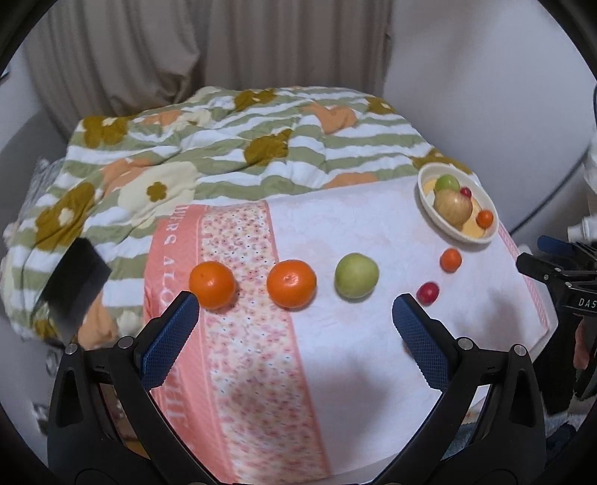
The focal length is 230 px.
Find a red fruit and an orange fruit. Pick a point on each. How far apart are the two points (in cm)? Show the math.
Red fruit: at (428, 293), depth ≈ 25.9 cm
Orange fruit: at (291, 278), depth ≈ 24.9 cm
Difference across the image ≈ 18.2 cm
Depth difference = 25.9 − 24.9 = 1.0 cm
Distance = √(difference across the image² + depth difference²) = √(18.2² + 1.0²) = 18.2 cm
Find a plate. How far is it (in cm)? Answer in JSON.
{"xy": [432, 171], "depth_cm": 40.6}
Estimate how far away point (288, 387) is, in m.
0.211
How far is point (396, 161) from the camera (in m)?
0.664
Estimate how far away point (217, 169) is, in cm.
66.8
